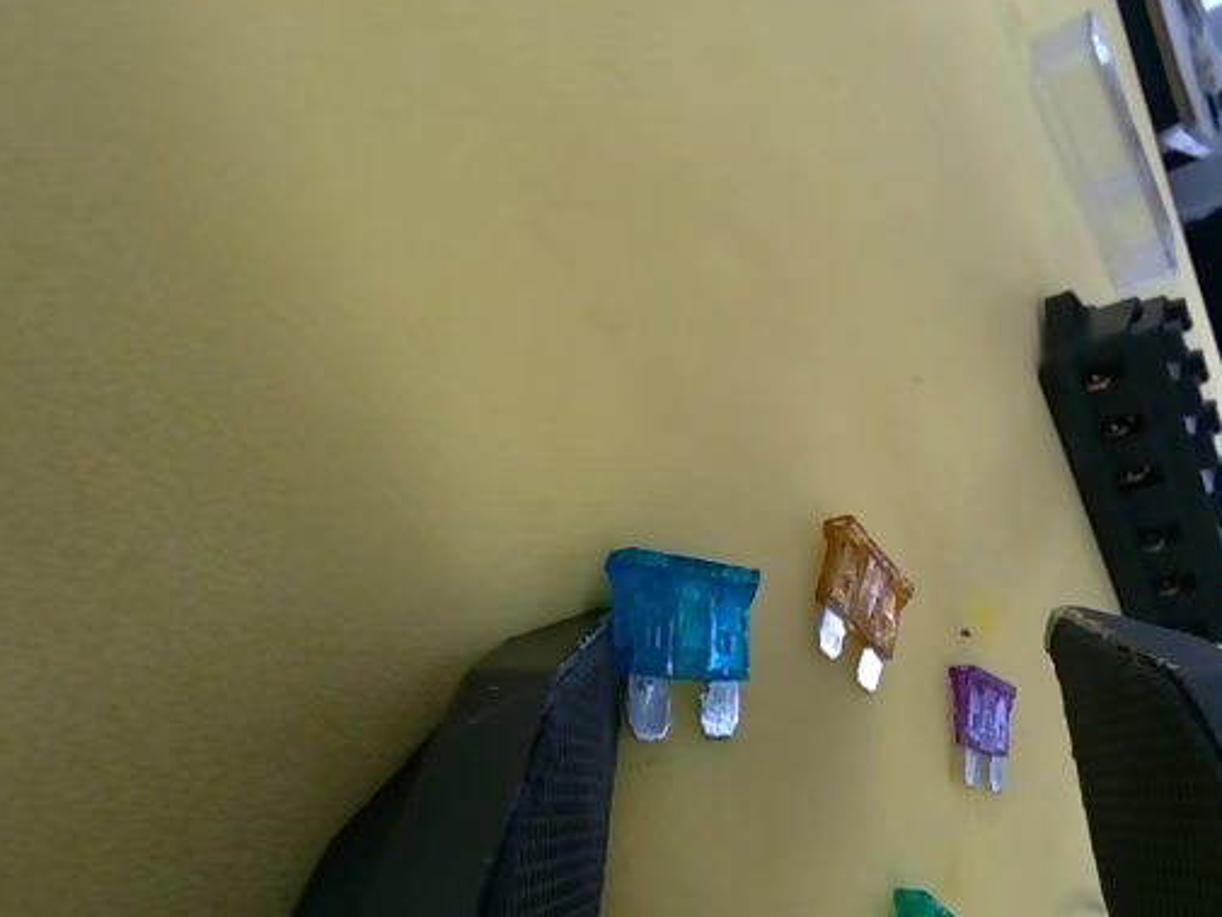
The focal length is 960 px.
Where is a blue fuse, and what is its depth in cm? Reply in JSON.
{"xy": [683, 606], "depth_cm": 9.3}
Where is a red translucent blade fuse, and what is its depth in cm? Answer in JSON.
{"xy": [860, 591], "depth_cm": 13.3}
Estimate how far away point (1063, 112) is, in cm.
32.8
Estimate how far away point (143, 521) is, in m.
0.065
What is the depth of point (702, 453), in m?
0.117
